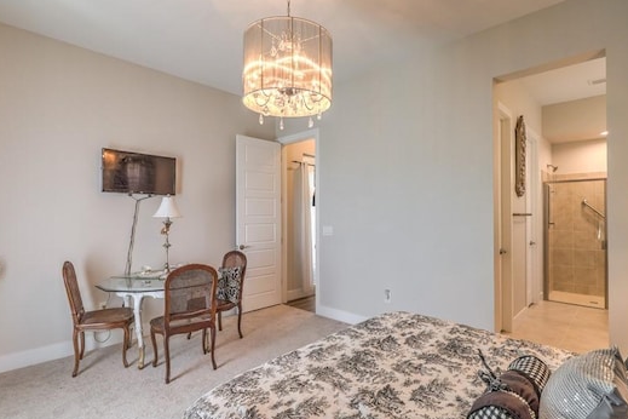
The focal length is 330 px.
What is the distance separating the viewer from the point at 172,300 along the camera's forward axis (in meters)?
2.61

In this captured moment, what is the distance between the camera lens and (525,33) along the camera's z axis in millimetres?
2748

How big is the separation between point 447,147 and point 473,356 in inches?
84.0

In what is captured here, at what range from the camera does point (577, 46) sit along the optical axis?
98.3 inches

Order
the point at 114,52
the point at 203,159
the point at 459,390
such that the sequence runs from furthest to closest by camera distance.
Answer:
the point at 203,159
the point at 114,52
the point at 459,390

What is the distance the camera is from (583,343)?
3.16 metres

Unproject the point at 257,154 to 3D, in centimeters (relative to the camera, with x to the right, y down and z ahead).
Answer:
(-77, -73, 449)

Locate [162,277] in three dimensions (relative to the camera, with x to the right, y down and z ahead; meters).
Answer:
(-1.42, 0.65, 3.06)

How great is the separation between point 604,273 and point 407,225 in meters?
3.60

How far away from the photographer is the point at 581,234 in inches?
199

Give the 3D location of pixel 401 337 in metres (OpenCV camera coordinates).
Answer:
(0.49, 0.72, 1.80)

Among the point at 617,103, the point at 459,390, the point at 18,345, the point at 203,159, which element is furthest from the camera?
the point at 203,159

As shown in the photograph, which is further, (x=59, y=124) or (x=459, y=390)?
(x=59, y=124)

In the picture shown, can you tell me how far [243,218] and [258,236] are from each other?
342 millimetres

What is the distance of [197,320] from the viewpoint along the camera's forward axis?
2.78m

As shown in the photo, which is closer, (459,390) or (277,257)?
(459,390)

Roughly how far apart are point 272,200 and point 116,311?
7.78 ft

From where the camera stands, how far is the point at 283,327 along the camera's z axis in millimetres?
3738

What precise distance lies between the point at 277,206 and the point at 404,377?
3.57 meters

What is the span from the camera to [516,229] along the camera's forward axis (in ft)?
12.8

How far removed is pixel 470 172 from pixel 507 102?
1.29 metres

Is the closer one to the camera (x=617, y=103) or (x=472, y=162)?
(x=617, y=103)

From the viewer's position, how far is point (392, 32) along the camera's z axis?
3003mm
